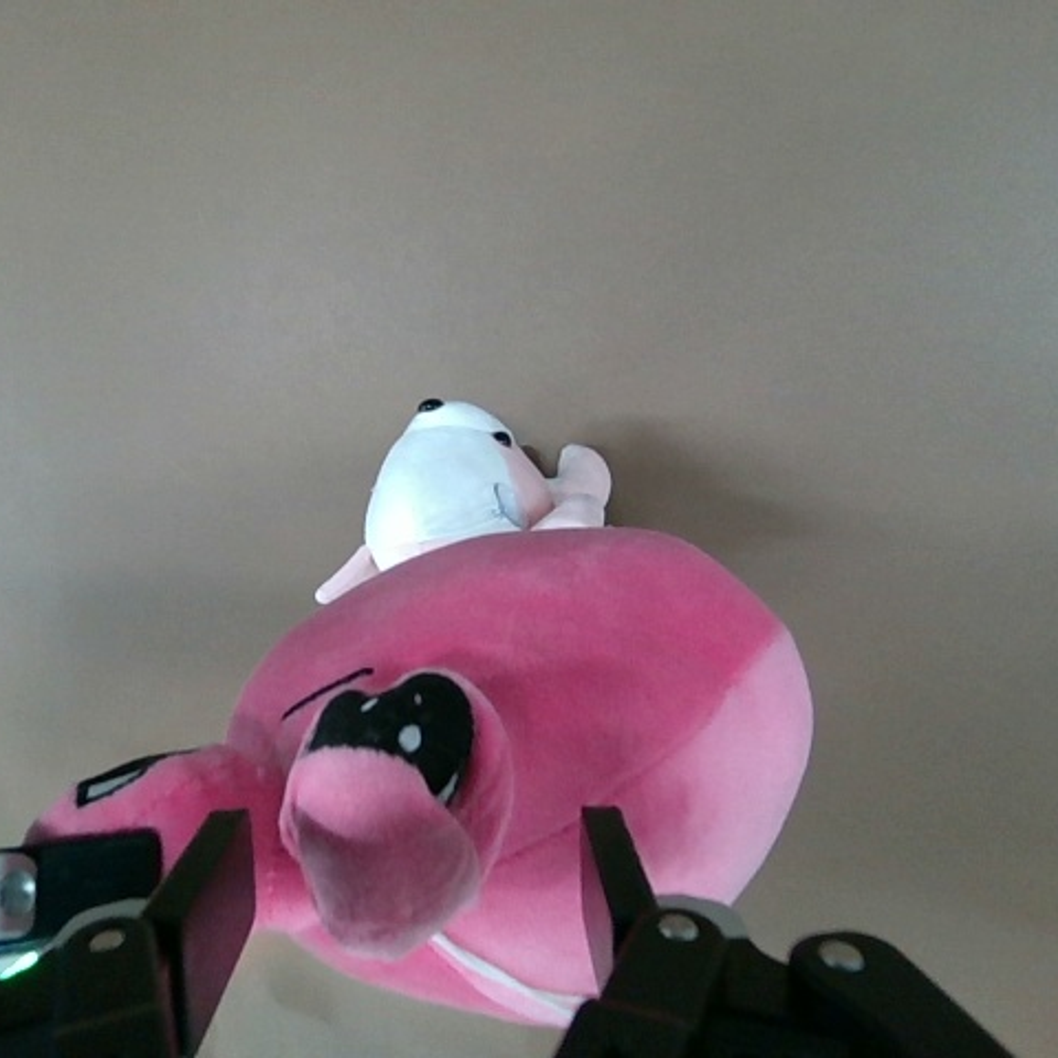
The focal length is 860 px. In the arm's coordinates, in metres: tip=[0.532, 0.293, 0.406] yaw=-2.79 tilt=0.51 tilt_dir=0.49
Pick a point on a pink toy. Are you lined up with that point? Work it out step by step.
Pink toy: at (512, 682)
Going straight down, the gripper lands at: (414, 843)
Error right in the image ≈ 0.001 m
Error up in the image ≈ 0.019 m
Image right, in the arm's axes = (cos(yaw), sin(yaw)) = (cos(-2.79), sin(-2.79)) = (-0.939, -0.344)
Image up, in the arm's axes = (-sin(yaw), cos(yaw)) = (0.344, -0.939)
Move = error right × image right + error up × image up = 0.001 × (-0.939, -0.344) + 0.019 × (0.344, -0.939) = (0.006, -0.018) m
Target = tip + move = (0.532, 0.293) + (0.006, -0.018) = (0.538, 0.275) m
Distance to move = √(0.006² + (-0.018)²) = 0.019 m
Lined up (within 0.02 m)? 0.019 < 0.02, so yes
